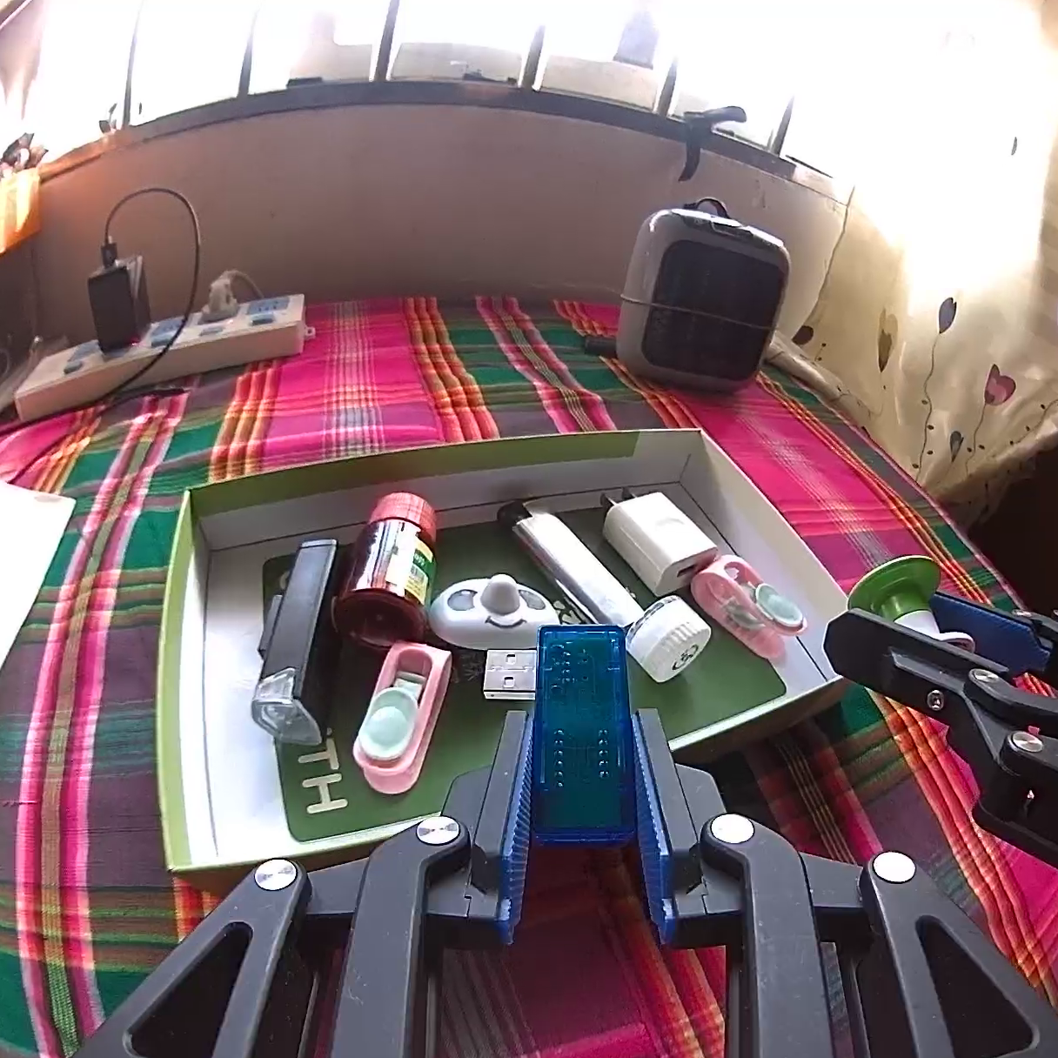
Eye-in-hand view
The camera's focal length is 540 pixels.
- Give the pixel coordinates of the black bike light. Not visible? Then just say "none".
= (299, 641)
- narrower than 4 in, the white charger seen at (659, 538)? (Y/N)
Not visible? Then just say "none".
= Y
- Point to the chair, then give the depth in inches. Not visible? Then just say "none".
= none
